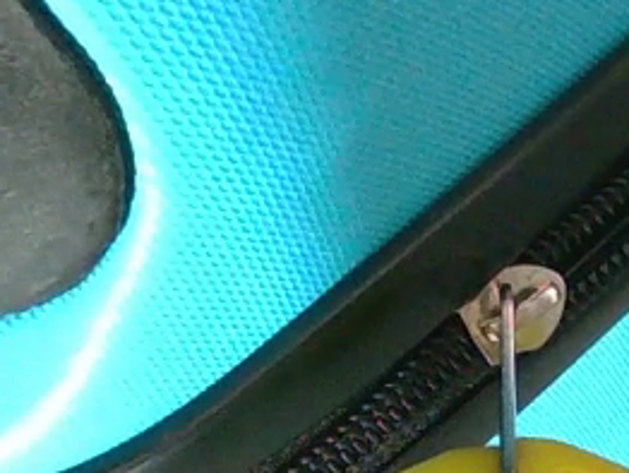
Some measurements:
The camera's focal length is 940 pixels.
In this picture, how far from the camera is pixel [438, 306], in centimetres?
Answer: 10.5 cm
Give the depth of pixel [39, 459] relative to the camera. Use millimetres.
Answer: 102 mm
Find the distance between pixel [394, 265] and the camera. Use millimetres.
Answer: 101 mm
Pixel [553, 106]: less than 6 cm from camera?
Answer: no
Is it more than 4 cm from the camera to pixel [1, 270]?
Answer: yes
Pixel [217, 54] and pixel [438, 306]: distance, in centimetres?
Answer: 3.9 cm
